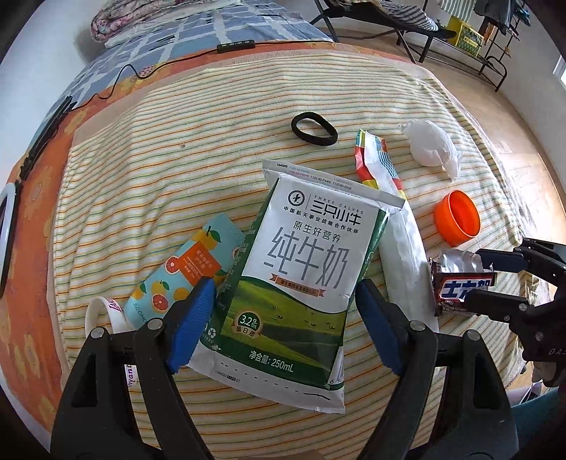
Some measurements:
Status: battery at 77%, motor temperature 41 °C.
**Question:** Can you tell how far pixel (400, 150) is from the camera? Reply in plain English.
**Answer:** 0.179 m or so.

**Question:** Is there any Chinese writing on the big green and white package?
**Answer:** Yes, there are Chinese characters printed on it.

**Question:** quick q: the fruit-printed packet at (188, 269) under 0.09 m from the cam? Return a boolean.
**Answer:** False

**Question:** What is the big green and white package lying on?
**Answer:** A striped cloth

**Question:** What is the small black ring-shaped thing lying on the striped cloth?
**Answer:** It looks like a black hair tie.

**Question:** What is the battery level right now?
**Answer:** 77%

